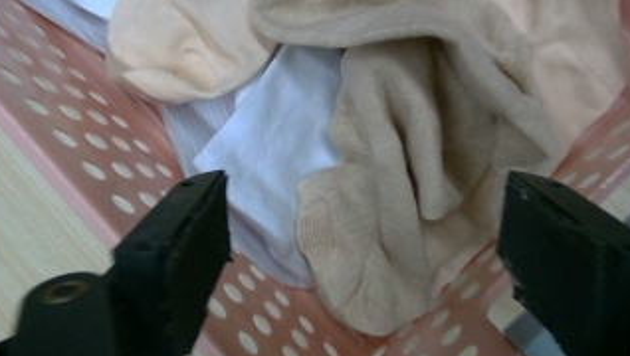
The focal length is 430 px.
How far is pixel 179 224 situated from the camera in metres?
0.076

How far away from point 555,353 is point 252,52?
5.87 inches

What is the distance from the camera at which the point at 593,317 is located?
0.221ft

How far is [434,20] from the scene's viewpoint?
5.47 inches

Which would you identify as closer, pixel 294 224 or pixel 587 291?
pixel 587 291

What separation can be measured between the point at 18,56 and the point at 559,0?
0.219 m

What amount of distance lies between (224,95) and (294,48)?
1.45 inches

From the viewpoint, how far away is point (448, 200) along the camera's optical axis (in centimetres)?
17.8

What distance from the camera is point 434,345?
5.88 inches

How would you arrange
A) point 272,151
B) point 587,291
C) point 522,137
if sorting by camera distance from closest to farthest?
1. point 587,291
2. point 522,137
3. point 272,151

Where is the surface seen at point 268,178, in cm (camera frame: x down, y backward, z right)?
(0.0, -18.0, -1.9)

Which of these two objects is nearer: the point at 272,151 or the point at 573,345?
the point at 573,345

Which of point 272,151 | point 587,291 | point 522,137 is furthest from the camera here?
point 272,151

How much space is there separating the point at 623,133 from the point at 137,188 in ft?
0.608

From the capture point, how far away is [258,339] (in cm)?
14.4

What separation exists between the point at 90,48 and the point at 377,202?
16.0 cm

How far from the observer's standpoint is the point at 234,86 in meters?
0.177

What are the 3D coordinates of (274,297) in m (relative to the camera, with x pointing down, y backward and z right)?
(0.049, -0.177, -0.016)

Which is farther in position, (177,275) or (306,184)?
(306,184)

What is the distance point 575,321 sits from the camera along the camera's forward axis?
7.2cm

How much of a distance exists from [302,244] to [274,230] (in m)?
0.015

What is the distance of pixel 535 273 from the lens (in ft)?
0.278

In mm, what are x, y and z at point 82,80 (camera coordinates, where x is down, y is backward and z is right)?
(-44, -193, -104)
